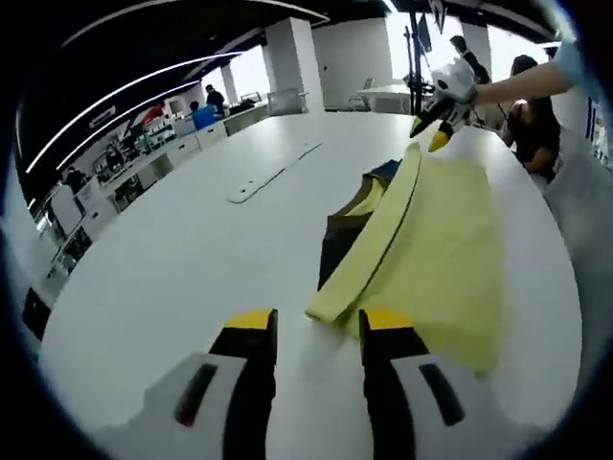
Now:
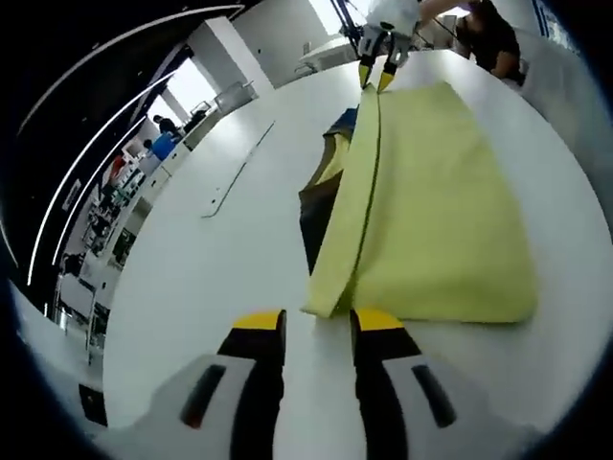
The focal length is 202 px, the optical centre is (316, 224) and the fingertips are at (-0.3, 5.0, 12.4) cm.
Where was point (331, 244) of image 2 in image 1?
[346, 269]
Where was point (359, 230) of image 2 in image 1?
[372, 265]
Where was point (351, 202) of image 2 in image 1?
[373, 240]
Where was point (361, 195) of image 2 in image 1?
[383, 237]
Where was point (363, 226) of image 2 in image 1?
[376, 263]
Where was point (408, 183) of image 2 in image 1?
[422, 241]
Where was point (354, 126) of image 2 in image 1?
[392, 178]
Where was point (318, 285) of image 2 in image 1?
[324, 296]
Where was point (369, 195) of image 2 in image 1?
[389, 240]
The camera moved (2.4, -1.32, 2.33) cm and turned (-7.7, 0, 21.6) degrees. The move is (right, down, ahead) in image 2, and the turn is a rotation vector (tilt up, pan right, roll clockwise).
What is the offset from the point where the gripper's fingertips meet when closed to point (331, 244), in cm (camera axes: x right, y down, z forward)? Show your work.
In image 1: (346, 269)
Lens distortion: small
With the camera's turn undone = (346, 269) rotated by (7.7, 0, -21.6) degrees = (355, 228)
Disparity in x = 355 - 331 = 24 px
Pixels from centre = 355 - 316 = 39 px
Depth = (focal length · move right - pixels from centre · move ahead) / disparity = (202 · 2.4 - 39 · 2.33) / 24 = (484.8 - 90.87) / 24 = 393.93 / 24 = 16.4 cm
Right of the camera = (x - centre x) · depth / focal length = (331 - 316) · 16.4 / 202 = 1.2 cm
Down from the camera = (y - centre y) · depth / focal length = (244 - 224) · 16.4 / 202 = 1.6 cm
Offset = (right, down, depth) - fingertips = (1.2, 1.6, 16.4) - (-0.3, 5.0, 12.4) = (1.5, -3.4, 4.0) cm
Between the fingers? no
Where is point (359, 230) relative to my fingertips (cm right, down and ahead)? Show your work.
In image 1: (372, 265)
Lens distortion: too large to triangulate
Depth by eye ≈ 16.4 cm
Right of the camera = (x - centre x) · depth / focal length = (359 - 316) · 16.4 / 202 = 3.5 cm
Down from the camera = (y - centre y) · depth / focal length = (230 - 224) · 16.4 / 202 = 0.5 cm
Offset = (right, down, depth) - fingertips = (3.5, 0.5, 16.4) - (-0.3, 5.0, 12.4) = (3.8, -4.5, 4.0) cm
Between the fingers? no
